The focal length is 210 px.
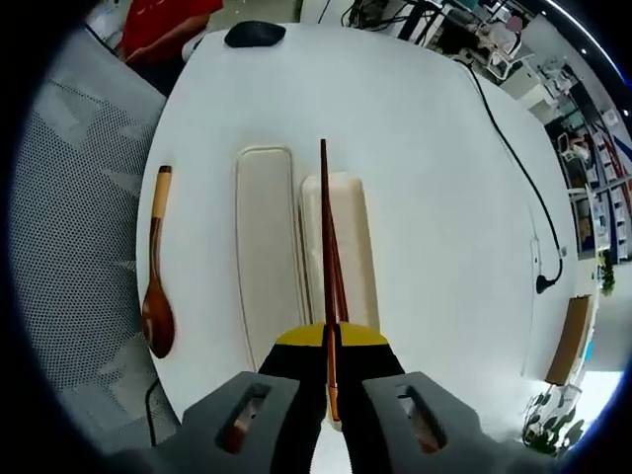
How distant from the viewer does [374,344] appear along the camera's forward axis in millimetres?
85

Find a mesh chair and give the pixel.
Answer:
(69,247)

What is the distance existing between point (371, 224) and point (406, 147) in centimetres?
10.7

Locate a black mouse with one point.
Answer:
(255, 34)

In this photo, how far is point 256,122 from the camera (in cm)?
19.1

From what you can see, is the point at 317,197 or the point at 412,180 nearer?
the point at 317,197

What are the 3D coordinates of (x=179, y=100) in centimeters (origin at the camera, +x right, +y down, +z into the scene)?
(-19.2, -17.2, 18.1)

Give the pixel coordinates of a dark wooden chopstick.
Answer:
[326, 228]

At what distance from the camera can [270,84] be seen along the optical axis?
0.669 feet

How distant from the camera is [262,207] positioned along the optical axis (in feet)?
0.58

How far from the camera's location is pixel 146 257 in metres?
0.15

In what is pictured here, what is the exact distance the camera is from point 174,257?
155mm

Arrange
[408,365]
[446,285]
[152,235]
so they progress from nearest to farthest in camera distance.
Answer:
[152,235] → [408,365] → [446,285]

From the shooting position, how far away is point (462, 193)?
0.22m

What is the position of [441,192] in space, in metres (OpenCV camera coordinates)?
(0.136, -0.047, 0.216)

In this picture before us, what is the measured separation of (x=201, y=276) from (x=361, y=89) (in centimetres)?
28.2

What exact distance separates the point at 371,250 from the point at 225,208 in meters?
0.13

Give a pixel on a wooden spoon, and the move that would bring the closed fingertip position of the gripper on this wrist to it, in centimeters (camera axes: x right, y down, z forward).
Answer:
[155,296], offset (-16.6, 0.3, 0.8)

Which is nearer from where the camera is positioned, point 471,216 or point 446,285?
point 446,285

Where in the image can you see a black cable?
[518, 167]

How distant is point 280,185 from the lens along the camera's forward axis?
18.3 cm

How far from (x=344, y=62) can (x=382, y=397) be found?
352mm
